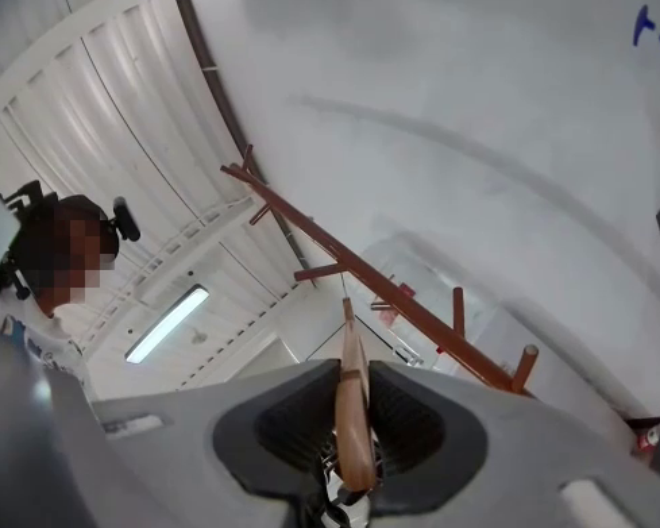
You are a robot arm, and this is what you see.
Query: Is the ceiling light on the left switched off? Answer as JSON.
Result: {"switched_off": false, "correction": "The ceiling light is on and glowing white."}
Query: Along the viewing direction, how far away is the spot at (284, 345) in feet? Digits only.
Result: 10.4
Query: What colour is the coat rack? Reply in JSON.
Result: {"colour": "reddish brown"}
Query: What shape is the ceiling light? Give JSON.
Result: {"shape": "long rectangle"}
Query: Who's closer to the camera, the spot at (359, 205) or the rack at (367, 277)?
Result: rack at (367, 277)
